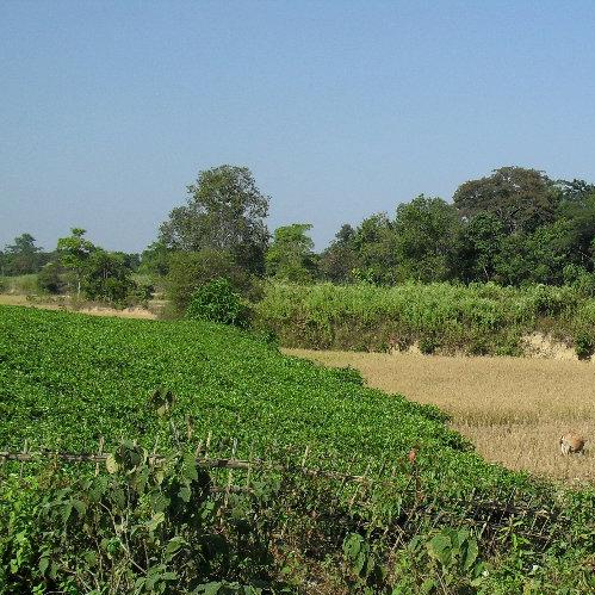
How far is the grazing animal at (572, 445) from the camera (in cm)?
1191.4
